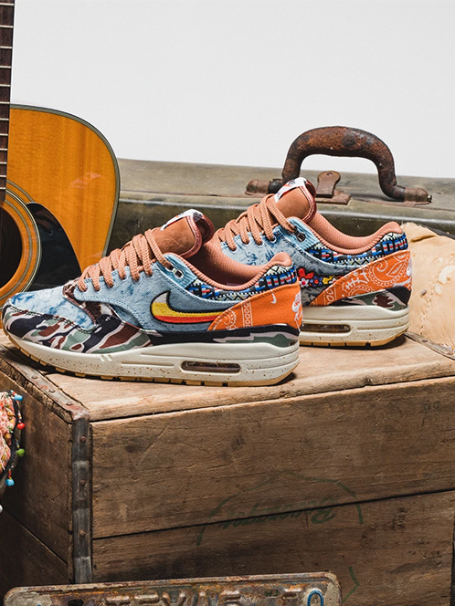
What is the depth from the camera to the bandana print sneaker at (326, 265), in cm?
272.2
